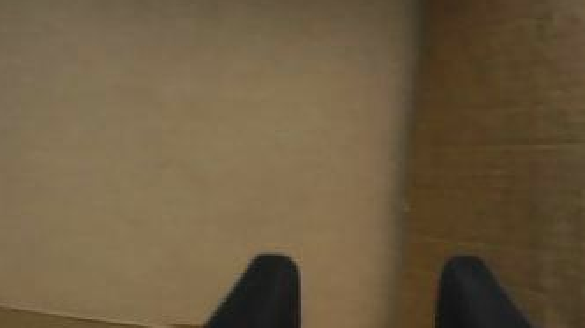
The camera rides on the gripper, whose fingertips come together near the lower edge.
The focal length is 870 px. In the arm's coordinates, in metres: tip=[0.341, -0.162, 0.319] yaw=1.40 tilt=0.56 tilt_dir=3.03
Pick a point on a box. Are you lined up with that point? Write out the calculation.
Box: pixel (184, 96)
Where the gripper would land: (378, 284)
Gap right in the image ≈ -0.078 m
Gap up in the image ≈ 0.071 m
Image right, in the arm's axes = (cos(yaw), sin(yaw)) = (cos(1.40), sin(1.40)) = (0.170, 0.985)
Image up, in the arm's axes = (-sin(yaw), cos(yaw)) = (-0.985, 0.170)
Move = gap right × image right + gap up × image up = -0.078 × (0.170, 0.985) + 0.071 × (-0.985, 0.170) = (-0.083, -0.065) m
Goal = tip + move = (0.341, -0.162) + (-0.083, -0.065) = (0.258, -0.227) m
Distance to move = √((-0.083)² + (-0.065)²) = 0.105 m
Lined up (within 0.02 m)? 0.105 ≥ 0.02, so no
